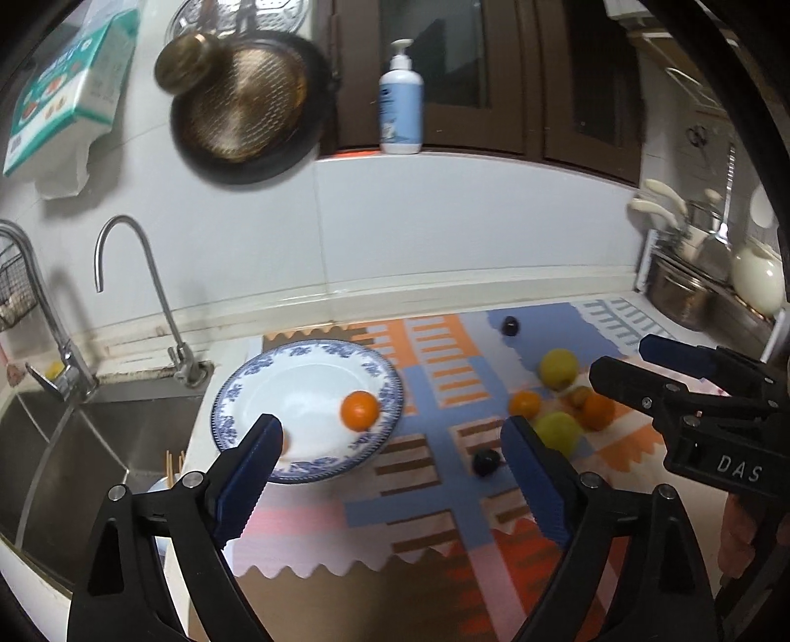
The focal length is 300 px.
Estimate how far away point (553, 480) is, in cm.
7.0
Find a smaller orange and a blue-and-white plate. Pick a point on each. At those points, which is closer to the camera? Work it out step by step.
Smaller orange: at (360, 406), depth ≈ 27.8 cm
Blue-and-white plate: at (300, 382), depth ≈ 35.5 cm
Comparison: 27.8 < 35.5
Answer: smaller orange
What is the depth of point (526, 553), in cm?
17.6
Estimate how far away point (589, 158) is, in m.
0.46
